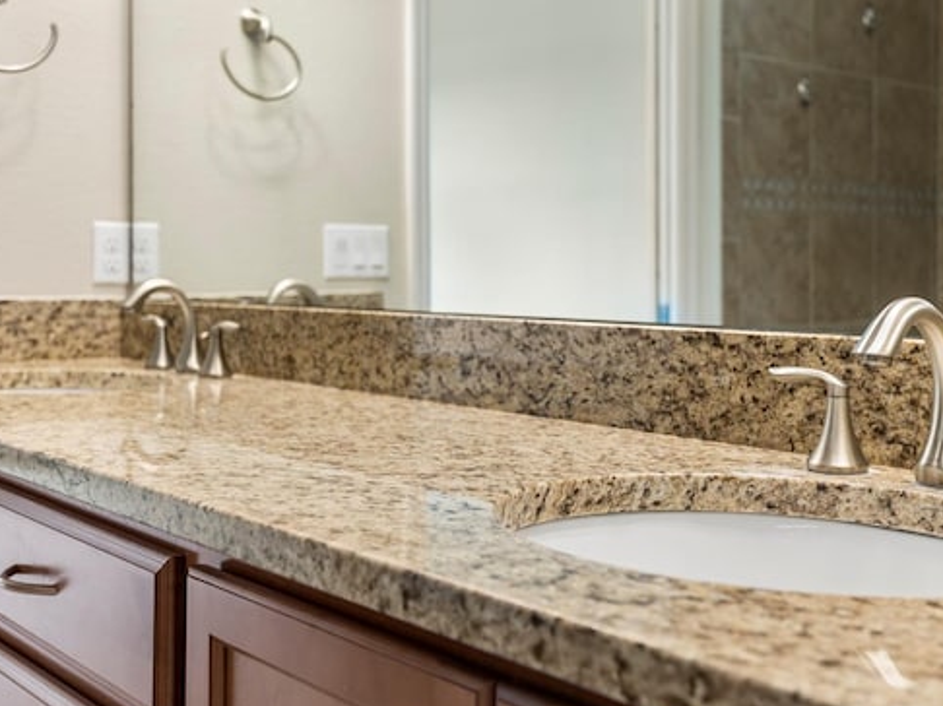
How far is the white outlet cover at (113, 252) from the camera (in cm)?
230.9
